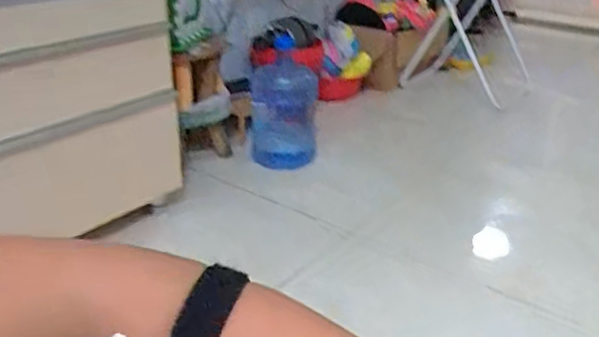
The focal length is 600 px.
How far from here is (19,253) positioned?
10.25 inches

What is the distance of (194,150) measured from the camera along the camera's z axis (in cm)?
180.7

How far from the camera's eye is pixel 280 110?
1.76 m

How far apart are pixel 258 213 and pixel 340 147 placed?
42.3 centimetres

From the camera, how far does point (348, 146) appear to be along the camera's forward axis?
1.89m

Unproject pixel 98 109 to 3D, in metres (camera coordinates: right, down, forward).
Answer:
(-0.426, -0.125, 1.282)

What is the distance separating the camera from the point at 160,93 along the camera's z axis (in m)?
1.39

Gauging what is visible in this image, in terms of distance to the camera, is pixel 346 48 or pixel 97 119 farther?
pixel 346 48

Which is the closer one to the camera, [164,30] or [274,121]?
[164,30]

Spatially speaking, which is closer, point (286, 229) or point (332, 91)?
point (286, 229)

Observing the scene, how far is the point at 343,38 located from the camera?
7.980 feet

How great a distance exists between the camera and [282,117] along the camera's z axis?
1.77 m

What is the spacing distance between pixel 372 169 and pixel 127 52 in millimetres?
826

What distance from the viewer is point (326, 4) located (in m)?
2.74

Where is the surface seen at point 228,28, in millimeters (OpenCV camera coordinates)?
(-233, -462, 1989)

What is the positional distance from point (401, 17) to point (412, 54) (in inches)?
6.78

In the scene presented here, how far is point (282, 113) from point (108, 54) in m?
0.62

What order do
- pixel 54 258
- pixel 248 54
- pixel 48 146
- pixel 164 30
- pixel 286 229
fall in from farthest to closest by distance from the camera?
pixel 248 54, pixel 286 229, pixel 164 30, pixel 48 146, pixel 54 258

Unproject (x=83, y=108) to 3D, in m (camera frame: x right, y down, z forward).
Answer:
(-0.444, -0.124, 1.245)

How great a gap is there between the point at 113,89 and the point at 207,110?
1.571 feet

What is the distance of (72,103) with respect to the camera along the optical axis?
1.22 metres

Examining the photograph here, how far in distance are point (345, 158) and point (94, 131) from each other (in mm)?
801

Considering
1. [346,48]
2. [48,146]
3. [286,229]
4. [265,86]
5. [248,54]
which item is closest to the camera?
[48,146]
